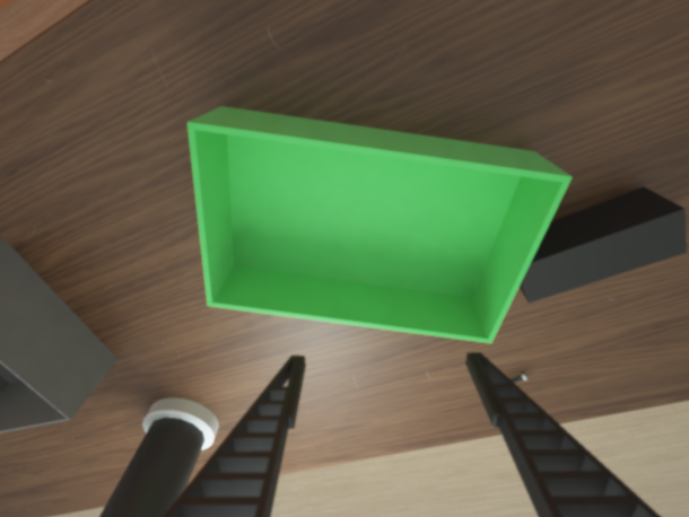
Between point <171, 168> and the bolt located at <520, 377>, the one more in the foreground is point <171, 168>.
Point <384, 89> has a depth from the camera of 24.2 cm.
The camera sees the bin located at <366, 222> at a depth of 29.4 cm.
Measured from the camera, the block located at <605, 243> is 24.9 cm away.
Seen from the camera, point <369, 210> lies at a depth of 28.8 cm.
